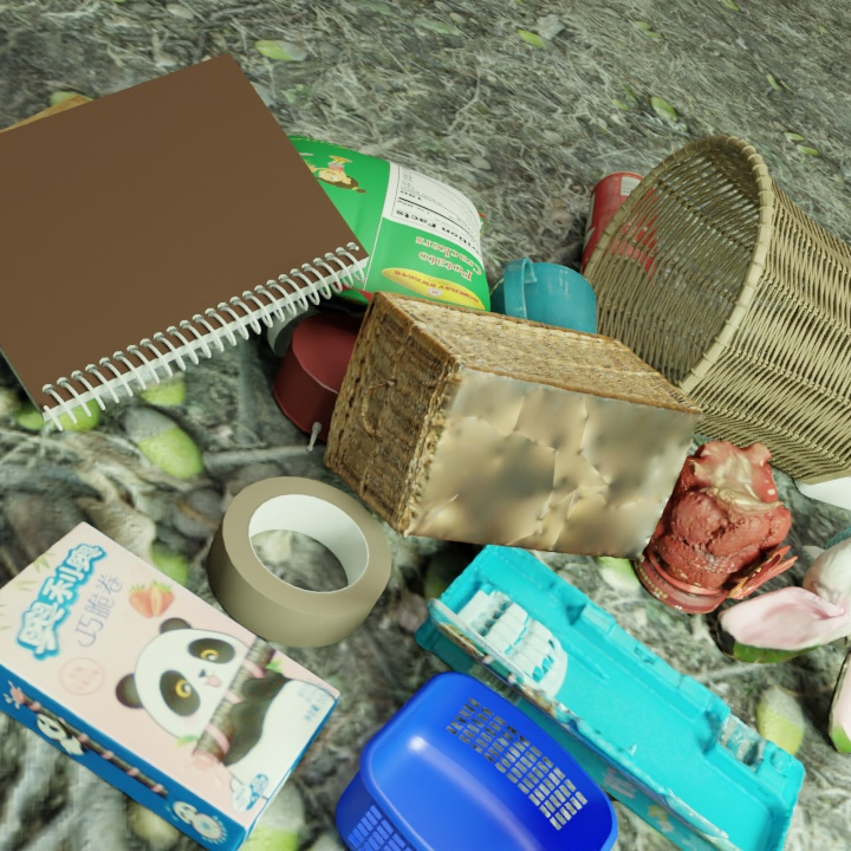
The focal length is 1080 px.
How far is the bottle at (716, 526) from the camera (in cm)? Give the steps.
Edge pixels: (714, 440), (714, 611)
True size: about 11.1 cm
Size in the image = 611 - 440 = 171 px
Depth = focal length * true size / size in the image = 1080 * 11.1 / 171 = 70.1 cm
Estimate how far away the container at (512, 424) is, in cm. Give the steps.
Edge pixels: (336, 397), (681, 470)
True size: about 21.1 cm
Size in the image = sqrt((681 - 336)^2 + (470 - 397)^2) = 353 px
Depth = focal length * true size / size in the image = 1080 * 21.1 / 353 = 64.6 cm
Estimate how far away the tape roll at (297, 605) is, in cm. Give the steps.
Edge pixels: (206, 561), (392, 561)
True size: about 10.0 cm
Size in the image = 392 - 206 = 186 px
Depth = focal length * true size / size in the image = 1080 * 10.0 / 186 = 58.1 cm
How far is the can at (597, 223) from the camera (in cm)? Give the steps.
Edge pixels: (638, 174), (580, 270)
True size: about 10.3 cm
Size in the image = sqrt((638 - 580)^2 + (270 - 174)^2) = 112 px
Depth = focal length * true size / size in the image = 1080 * 10.3 / 112 = 99.3 cm
